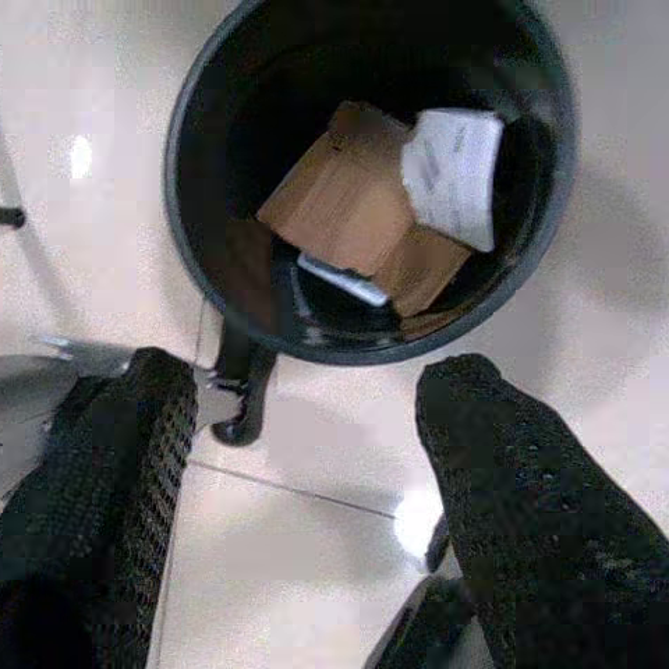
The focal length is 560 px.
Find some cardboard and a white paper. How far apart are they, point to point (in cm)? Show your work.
Cardboard: at (340, 205), depth ≈ 54.8 cm
White paper: at (448, 163), depth ≈ 47.4 cm
Difference across the image ≈ 8.4 cm
Depth difference = 54.8 − 47.4 = 7.4 cm
Distance = √(difference across the image² + depth difference²) = √(8.4² + 7.4²) = 11.2 cm
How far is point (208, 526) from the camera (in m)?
0.678
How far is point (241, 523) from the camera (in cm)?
66.7
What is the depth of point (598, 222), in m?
0.542
